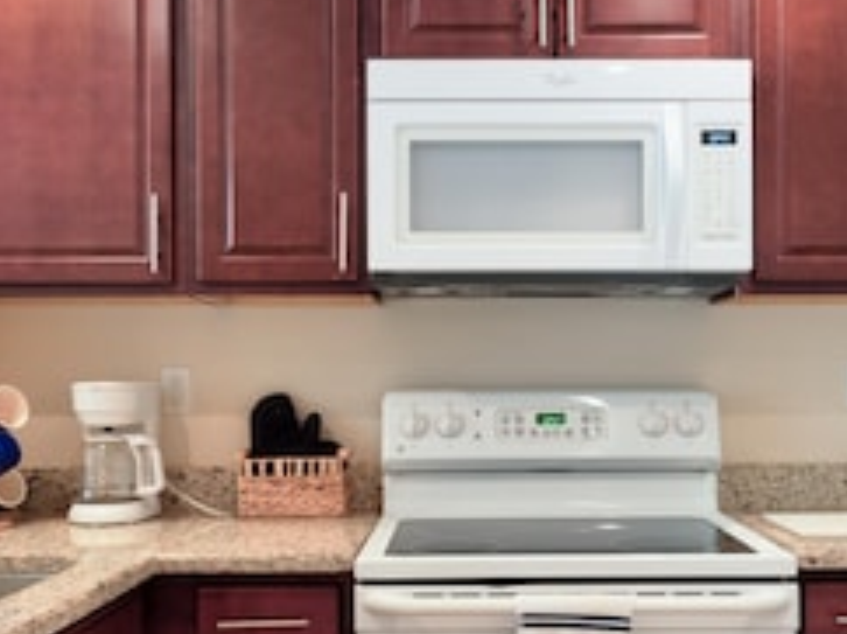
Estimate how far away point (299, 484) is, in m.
2.469
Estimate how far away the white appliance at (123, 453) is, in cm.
237.5
